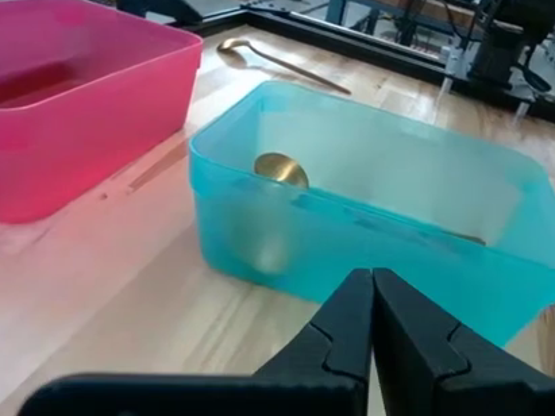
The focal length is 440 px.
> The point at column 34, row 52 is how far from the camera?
357 mm
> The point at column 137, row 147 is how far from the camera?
310 mm
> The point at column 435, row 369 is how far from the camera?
58 mm
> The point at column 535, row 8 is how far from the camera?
499 mm
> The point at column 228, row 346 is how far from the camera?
199 mm
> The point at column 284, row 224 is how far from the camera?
199 mm
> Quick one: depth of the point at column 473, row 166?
278 mm
